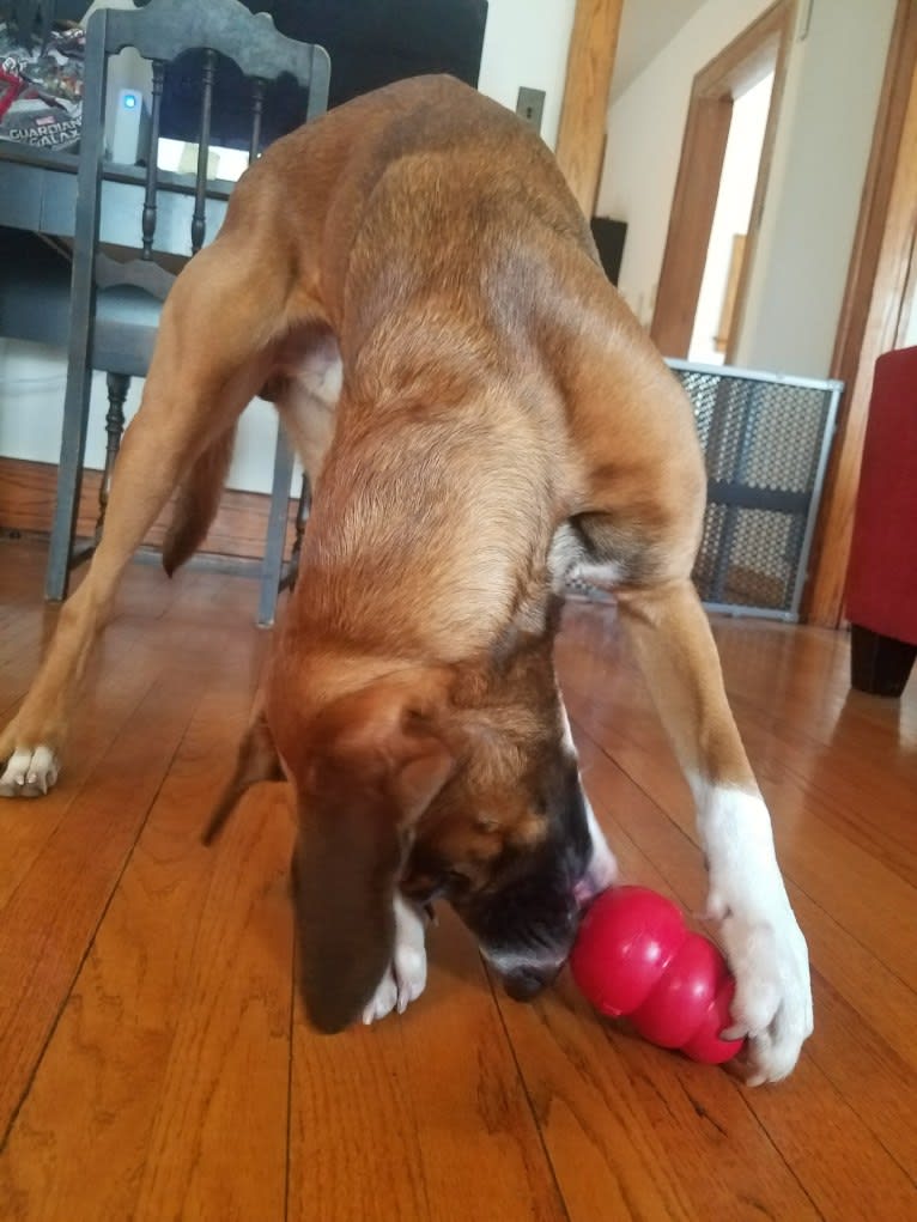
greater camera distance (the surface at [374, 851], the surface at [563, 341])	The surface at [563, 341]
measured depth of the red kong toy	78 cm
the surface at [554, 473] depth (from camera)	86 cm
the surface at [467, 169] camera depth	100 cm
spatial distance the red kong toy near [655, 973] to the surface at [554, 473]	25 cm
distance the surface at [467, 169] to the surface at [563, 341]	17 cm
